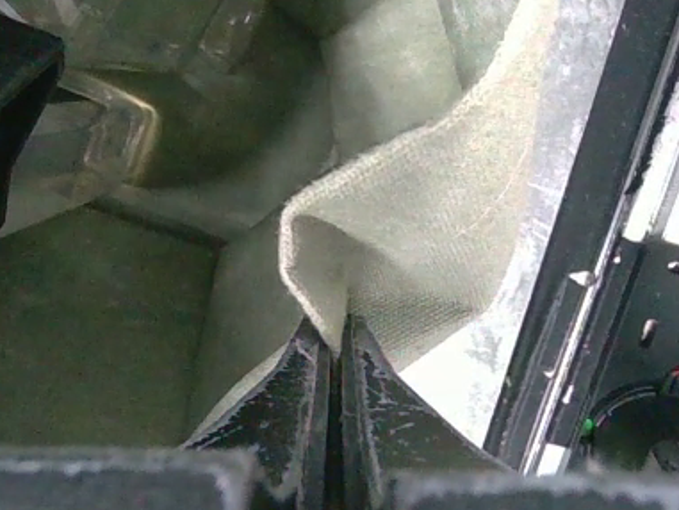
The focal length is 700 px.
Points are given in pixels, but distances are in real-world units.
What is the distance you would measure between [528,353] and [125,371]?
20.5cm

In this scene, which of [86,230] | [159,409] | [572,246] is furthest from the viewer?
[572,246]

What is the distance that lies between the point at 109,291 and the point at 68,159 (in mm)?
58

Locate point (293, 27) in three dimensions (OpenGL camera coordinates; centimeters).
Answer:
(-2.1, 10.3, -31.4)

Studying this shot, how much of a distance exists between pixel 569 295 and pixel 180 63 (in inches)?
8.60

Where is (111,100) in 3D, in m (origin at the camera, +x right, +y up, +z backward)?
(-0.096, 0.065, -0.294)

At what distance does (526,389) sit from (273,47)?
21.4 cm

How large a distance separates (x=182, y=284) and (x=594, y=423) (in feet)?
0.695

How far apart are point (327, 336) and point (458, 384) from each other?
0.263 m

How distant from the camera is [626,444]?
32.9 cm

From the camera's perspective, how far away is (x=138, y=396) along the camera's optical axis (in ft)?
0.825

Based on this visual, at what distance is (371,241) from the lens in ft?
0.402

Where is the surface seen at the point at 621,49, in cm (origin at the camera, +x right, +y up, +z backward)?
(13.2, 9.7, -32.4)

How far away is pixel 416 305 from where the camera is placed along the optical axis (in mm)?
143

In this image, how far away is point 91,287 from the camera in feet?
0.950

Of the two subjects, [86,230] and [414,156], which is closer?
[414,156]

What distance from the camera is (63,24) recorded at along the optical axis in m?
0.212

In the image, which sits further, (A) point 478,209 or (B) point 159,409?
(B) point 159,409

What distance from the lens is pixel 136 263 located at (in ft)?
1.034

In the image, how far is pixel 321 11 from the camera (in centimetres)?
29.3

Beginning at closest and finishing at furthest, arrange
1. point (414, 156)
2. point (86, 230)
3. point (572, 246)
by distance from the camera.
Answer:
point (414, 156) < point (86, 230) < point (572, 246)

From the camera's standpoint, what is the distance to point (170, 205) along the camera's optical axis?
33.8cm

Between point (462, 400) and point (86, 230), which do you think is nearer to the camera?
point (86, 230)
